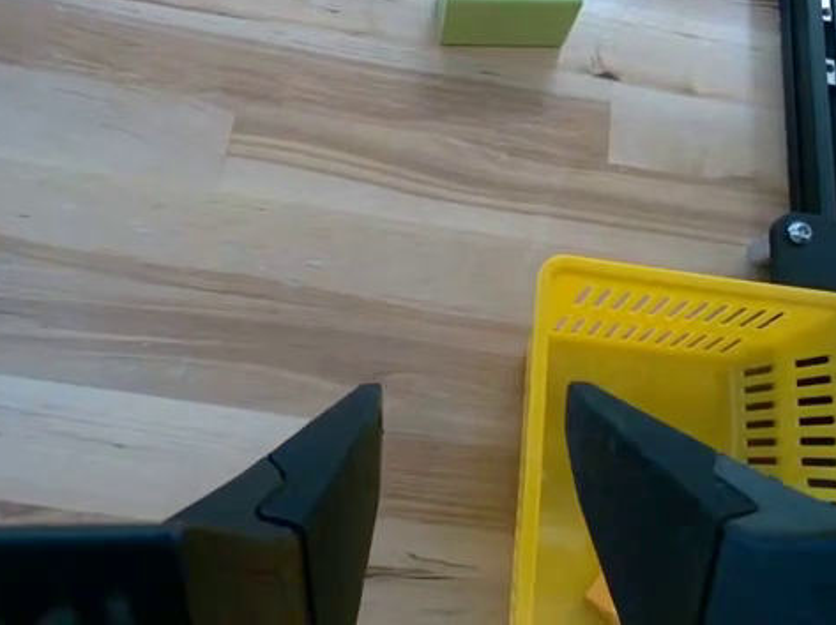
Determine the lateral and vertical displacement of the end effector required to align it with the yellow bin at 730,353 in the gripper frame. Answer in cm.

Move the gripper 11.5 centimeters right and 4.4 centimeters down.

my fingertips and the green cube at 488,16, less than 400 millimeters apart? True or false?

True.

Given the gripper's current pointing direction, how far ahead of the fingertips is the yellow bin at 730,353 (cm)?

The yellow bin at 730,353 is 11.8 centimeters ahead.

